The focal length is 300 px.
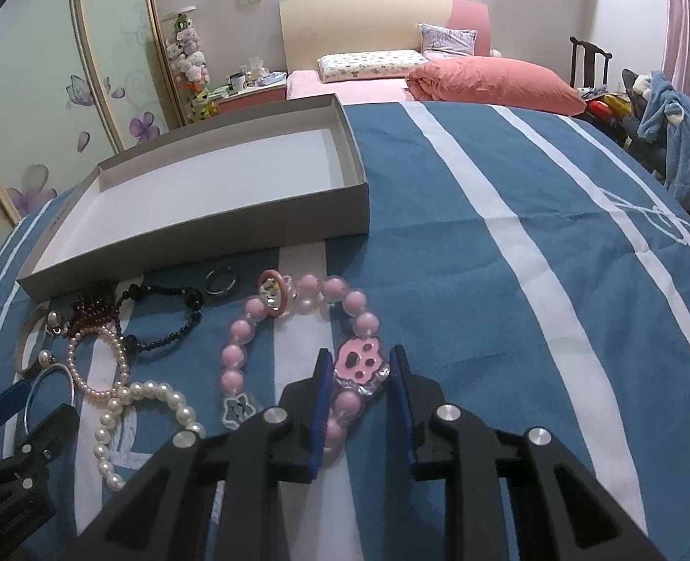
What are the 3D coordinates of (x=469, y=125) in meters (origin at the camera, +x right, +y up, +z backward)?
(0.138, 0.177, -0.290)

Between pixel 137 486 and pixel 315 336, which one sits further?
pixel 315 336

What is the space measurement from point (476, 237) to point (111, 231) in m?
0.311

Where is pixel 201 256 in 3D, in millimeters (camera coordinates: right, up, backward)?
(-89, 15, -174)

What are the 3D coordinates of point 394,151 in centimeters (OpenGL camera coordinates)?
(4.3, 11.5, -25.1)

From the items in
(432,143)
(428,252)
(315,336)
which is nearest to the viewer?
(315,336)

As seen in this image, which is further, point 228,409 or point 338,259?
point 338,259

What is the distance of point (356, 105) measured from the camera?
0.343 m

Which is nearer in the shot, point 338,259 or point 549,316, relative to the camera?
point 549,316

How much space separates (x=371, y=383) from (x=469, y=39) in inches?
93.80

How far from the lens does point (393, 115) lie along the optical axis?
0.313m

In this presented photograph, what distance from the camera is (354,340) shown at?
5.03 inches

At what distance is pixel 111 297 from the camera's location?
0.542 ft

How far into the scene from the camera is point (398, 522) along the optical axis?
0.084 metres

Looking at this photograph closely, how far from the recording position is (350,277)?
6.35 inches

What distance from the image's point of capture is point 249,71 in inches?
64.81

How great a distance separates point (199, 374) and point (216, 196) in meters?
0.154

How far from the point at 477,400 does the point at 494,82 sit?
1192 mm

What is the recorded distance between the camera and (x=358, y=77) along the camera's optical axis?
4.716 ft

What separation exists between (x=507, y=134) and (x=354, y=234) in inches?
9.47

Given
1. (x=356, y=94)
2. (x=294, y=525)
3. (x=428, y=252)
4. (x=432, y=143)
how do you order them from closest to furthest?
(x=294, y=525)
(x=428, y=252)
(x=432, y=143)
(x=356, y=94)

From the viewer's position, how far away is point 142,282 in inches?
6.93

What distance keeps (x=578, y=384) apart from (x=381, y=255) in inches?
4.97
